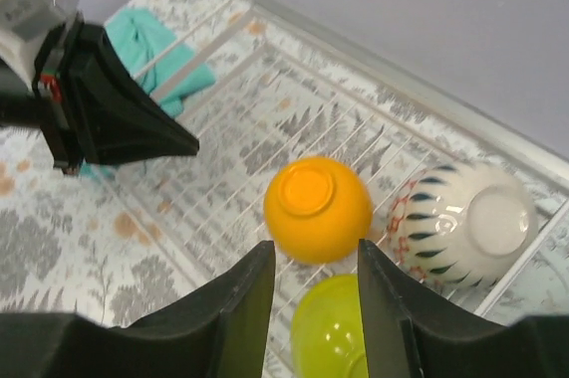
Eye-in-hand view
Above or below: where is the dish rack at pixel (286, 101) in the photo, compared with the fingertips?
The dish rack at pixel (286, 101) appears above the fingertips in the photo.

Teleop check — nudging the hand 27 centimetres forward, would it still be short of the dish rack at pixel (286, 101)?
yep

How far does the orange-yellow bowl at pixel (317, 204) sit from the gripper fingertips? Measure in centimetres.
Estimated at 19.6 centimetres.

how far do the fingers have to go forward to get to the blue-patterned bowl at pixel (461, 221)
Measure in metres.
Roughly 0.095 metres ahead of the tips.

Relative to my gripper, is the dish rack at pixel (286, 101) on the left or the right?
Left for the dish rack at pixel (286, 101).

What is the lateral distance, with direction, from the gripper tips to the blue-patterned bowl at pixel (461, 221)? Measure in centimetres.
Best guess: 10.8 centimetres to the right.

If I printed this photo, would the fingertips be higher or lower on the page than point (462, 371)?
In the photo, the fingertips appear higher than point (462, 371).

